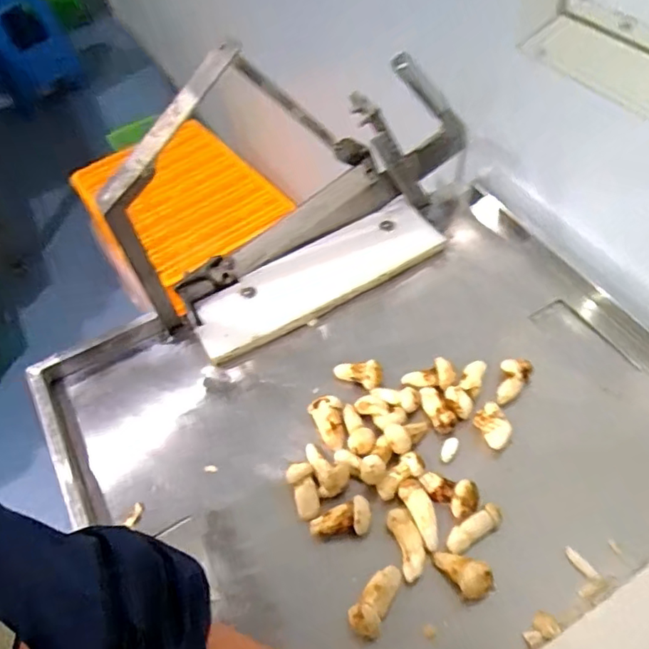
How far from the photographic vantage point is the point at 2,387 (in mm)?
1511

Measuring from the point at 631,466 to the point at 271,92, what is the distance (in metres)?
0.486

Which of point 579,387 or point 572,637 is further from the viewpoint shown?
point 579,387

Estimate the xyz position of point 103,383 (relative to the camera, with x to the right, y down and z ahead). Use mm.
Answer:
(-245, 66, 649)

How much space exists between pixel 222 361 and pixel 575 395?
0.378m

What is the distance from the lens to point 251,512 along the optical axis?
53.7 centimetres

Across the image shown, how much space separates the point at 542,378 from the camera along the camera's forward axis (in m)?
0.594

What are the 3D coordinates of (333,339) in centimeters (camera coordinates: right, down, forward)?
(1.0, 1.7, 64.7)

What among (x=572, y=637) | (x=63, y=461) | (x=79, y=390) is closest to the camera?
(x=572, y=637)

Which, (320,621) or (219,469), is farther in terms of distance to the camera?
(219,469)

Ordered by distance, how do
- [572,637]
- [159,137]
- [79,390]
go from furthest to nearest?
1. [79,390]
2. [159,137]
3. [572,637]

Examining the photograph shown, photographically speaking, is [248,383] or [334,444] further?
[248,383]

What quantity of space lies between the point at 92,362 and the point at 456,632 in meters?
0.461

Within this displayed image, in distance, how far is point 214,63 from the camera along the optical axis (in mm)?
489

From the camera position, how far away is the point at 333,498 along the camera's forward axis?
53.6cm

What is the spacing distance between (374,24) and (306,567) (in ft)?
1.709

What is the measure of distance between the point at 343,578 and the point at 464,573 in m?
0.104

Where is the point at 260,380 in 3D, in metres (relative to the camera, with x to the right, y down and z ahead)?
(-0.069, 0.061, 0.624)

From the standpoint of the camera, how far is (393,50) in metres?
0.624

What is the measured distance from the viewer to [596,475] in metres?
0.523

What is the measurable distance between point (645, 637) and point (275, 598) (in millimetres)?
297

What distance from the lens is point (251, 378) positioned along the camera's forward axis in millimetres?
625

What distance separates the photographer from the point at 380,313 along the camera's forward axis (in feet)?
2.170
